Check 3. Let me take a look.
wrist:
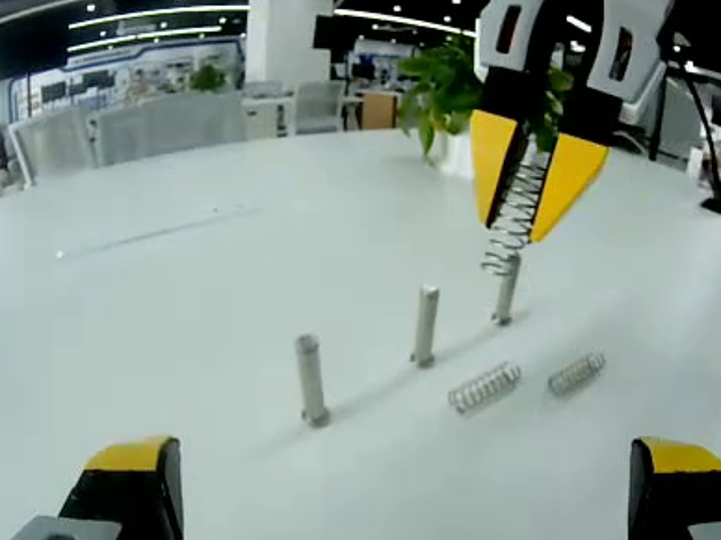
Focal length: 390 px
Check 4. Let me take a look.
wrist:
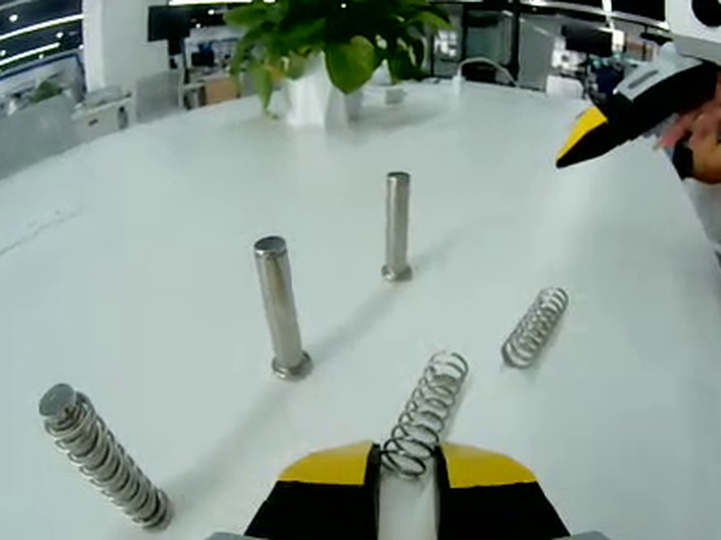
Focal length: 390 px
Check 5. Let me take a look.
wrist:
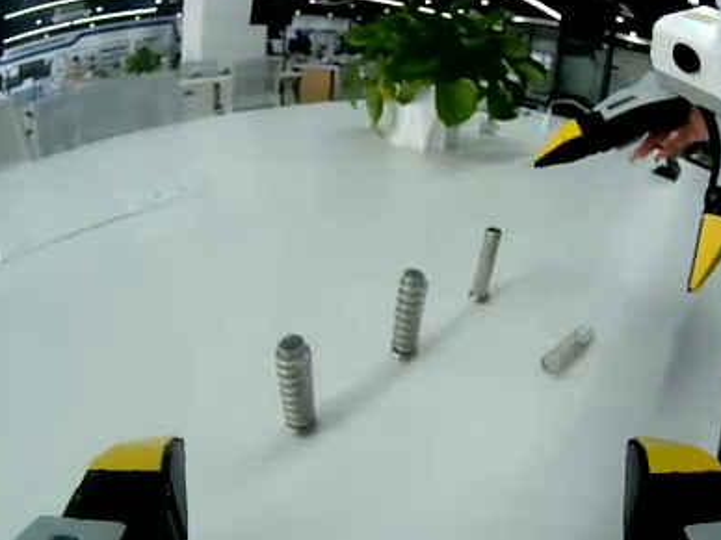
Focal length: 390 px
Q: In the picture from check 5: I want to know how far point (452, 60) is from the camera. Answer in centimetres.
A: 55.1 centimeters
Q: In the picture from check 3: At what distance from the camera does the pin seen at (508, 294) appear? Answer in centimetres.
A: 28.8 centimeters
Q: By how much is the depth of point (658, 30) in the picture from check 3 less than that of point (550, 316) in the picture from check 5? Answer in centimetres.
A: 17.6 centimeters
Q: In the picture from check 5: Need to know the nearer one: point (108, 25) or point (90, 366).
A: point (90, 366)
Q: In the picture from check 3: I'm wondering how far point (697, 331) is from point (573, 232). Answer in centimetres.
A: 24.6 centimeters
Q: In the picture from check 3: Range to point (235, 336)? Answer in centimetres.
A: 28.4 centimeters
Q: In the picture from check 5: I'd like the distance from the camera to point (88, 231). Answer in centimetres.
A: 37.6 centimeters
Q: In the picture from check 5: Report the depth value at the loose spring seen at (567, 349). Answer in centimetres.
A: 23.0 centimeters
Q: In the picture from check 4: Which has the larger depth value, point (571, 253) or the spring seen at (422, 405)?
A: point (571, 253)
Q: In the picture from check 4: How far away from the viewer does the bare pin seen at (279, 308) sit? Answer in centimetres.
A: 13.9 centimeters
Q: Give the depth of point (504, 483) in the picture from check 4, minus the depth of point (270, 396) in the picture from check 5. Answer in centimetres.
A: -12.7 centimeters
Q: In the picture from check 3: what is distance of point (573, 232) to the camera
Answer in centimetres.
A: 49.4 centimeters
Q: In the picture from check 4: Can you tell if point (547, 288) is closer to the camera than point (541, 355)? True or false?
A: false
